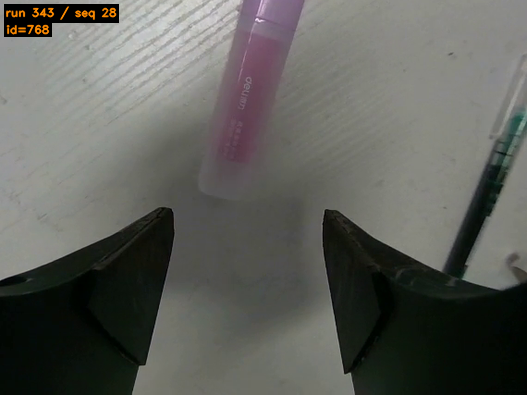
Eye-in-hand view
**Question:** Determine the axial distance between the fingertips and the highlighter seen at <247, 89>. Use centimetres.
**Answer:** 4.3 cm along the approach axis.

